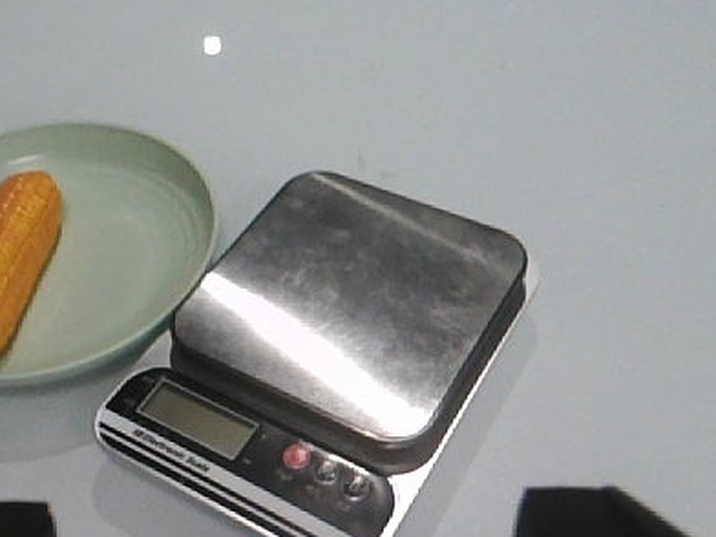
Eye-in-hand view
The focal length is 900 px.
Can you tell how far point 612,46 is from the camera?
~65.6 centimeters
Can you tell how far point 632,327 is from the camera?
~47.2 centimeters
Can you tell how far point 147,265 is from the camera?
~49.2 centimeters
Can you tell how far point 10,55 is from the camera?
~65.7 centimeters
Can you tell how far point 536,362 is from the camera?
~45.5 centimeters
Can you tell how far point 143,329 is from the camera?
~42.6 centimeters
